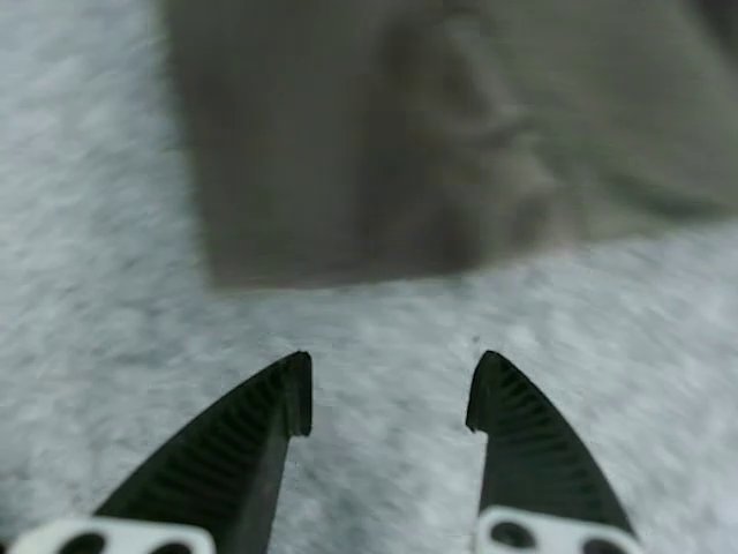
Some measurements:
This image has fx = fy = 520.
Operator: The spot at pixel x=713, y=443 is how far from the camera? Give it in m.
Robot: About 0.155 meters
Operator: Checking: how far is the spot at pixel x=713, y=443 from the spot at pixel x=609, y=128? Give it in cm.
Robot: About 9.8 centimeters
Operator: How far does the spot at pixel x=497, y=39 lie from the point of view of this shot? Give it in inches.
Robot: About 5.9 inches
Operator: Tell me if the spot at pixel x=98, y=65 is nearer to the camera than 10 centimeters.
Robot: Nope
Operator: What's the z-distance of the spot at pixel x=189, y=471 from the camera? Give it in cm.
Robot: About 8.9 centimeters
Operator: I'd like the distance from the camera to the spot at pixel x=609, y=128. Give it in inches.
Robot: About 6.0 inches
